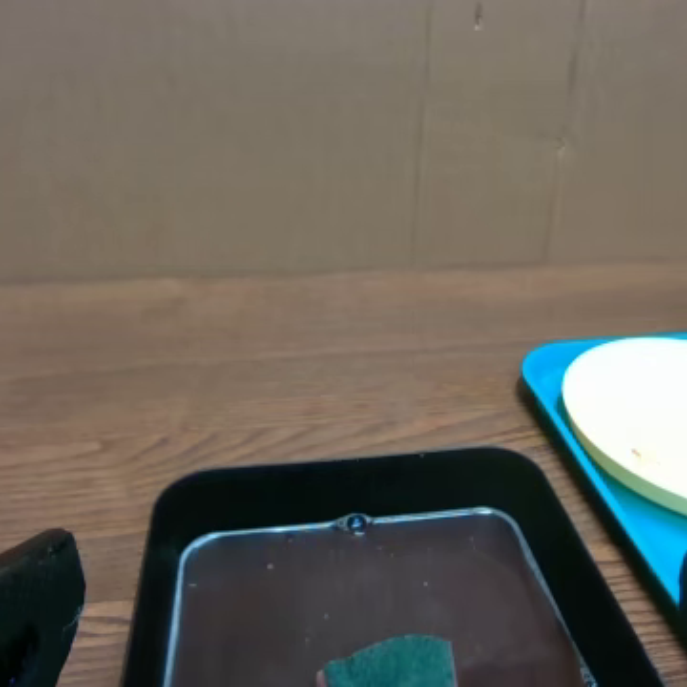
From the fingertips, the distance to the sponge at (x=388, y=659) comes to 0.163 meters.
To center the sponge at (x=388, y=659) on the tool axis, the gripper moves 0.002 meters right and 0.137 meters down.
